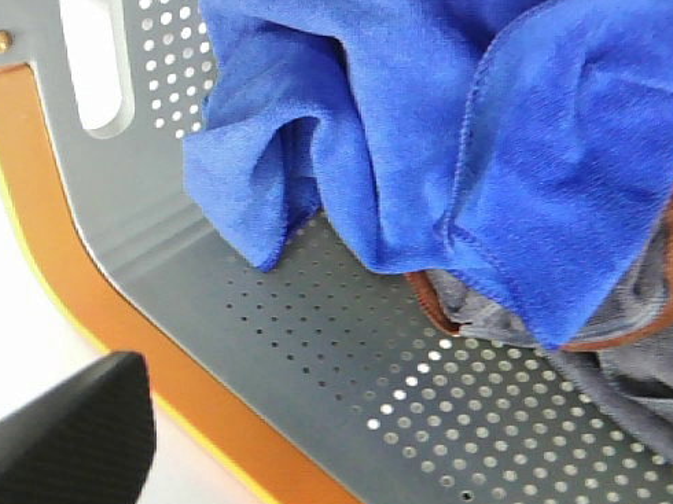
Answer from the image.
For the part of the grey cloth located at (x=642, y=360) to be kept by the crop, which half of the frame should be trimmed off, left or right? left
Which half of the picture would contain the part of the grey cloth located at (x=642, y=360), left or right, after a flip that keeps the left and right edges where they are? right
